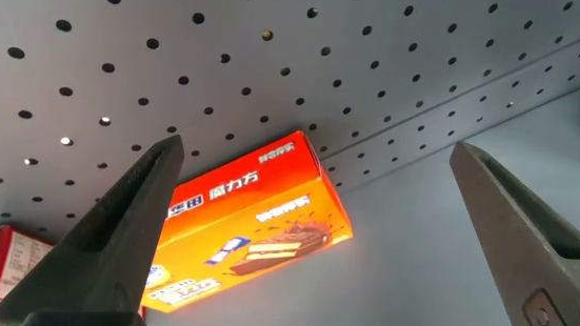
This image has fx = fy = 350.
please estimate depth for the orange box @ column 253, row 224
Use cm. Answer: 21.3 centimetres
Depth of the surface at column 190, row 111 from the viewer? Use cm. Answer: 18.2 centimetres
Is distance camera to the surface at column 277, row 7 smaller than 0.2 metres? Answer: yes
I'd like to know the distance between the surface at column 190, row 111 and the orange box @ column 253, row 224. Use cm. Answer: 7.8 centimetres
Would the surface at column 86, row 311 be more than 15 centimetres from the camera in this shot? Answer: no
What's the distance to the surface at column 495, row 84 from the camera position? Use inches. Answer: 9.6 inches
